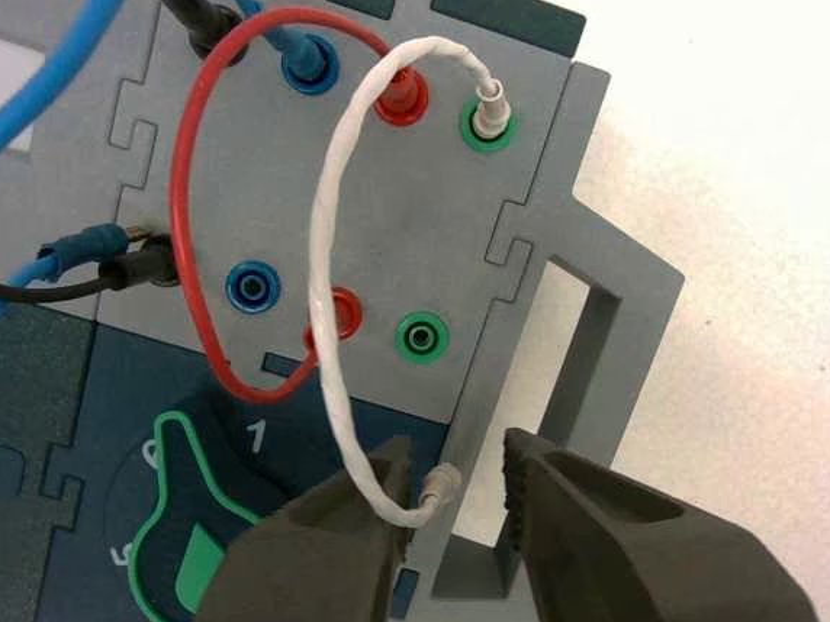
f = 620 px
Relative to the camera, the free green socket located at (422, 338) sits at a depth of 16.4 centimeters.
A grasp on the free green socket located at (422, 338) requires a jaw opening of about 1.4 centimeters.
